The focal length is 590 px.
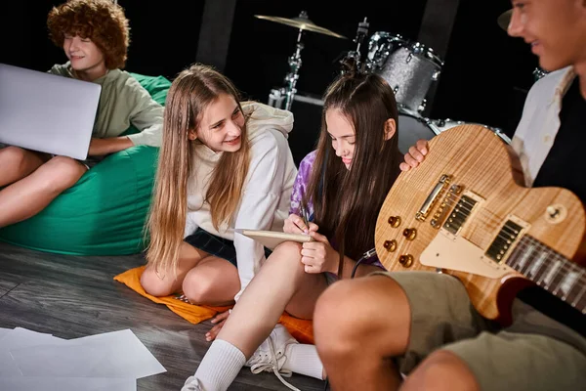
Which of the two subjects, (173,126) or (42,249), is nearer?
(173,126)

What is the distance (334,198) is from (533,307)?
803mm

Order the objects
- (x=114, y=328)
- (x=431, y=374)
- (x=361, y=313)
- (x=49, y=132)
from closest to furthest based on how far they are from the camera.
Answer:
1. (x=431, y=374)
2. (x=361, y=313)
3. (x=114, y=328)
4. (x=49, y=132)

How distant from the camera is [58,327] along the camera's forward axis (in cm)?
189

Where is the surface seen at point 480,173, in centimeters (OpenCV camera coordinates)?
(41, -5, 131)

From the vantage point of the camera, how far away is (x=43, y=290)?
6.99 ft

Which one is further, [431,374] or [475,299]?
[475,299]

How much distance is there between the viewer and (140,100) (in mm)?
2848

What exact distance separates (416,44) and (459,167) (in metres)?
3.51

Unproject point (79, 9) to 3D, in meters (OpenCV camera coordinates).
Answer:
(-1.00, -0.87, 2.75)

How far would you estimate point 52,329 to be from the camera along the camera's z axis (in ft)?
6.15

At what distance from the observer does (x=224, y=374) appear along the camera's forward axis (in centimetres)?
158

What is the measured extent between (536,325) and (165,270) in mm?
1417

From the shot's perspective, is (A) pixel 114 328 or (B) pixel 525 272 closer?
(B) pixel 525 272

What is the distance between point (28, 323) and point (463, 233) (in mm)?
1397

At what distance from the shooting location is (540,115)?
52.5 inches

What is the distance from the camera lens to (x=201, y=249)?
7.77 ft

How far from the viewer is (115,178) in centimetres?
256

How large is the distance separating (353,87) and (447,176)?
0.51 metres

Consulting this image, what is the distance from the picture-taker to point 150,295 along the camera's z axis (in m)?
2.24

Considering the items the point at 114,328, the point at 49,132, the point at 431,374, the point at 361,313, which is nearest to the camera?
the point at 431,374

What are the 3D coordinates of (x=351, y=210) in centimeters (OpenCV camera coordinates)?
(18, 5, 180)

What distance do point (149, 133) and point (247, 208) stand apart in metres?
0.92
